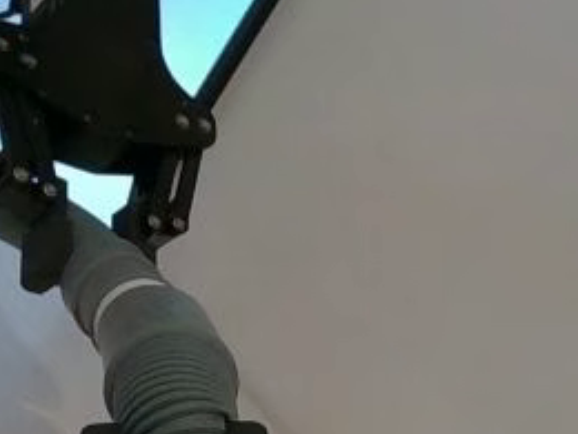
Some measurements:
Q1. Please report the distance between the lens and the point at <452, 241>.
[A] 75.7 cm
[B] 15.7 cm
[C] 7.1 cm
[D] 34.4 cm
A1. [A] 75.7 cm

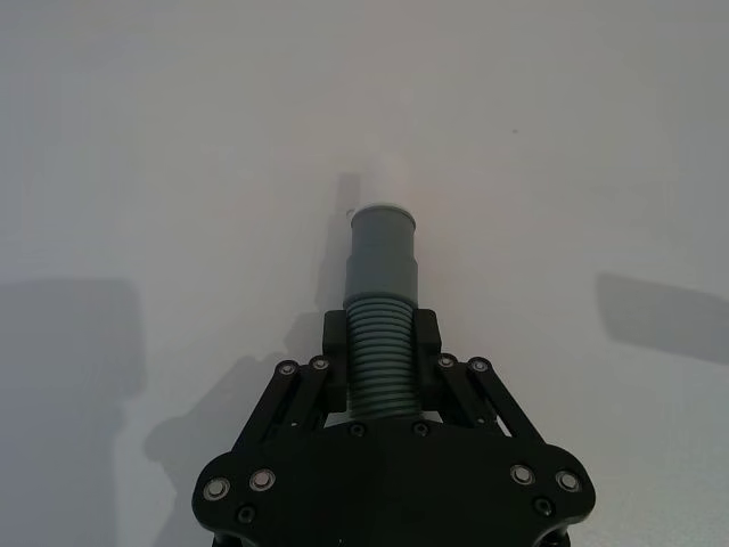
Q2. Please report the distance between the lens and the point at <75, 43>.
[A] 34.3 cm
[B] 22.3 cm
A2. [B] 22.3 cm

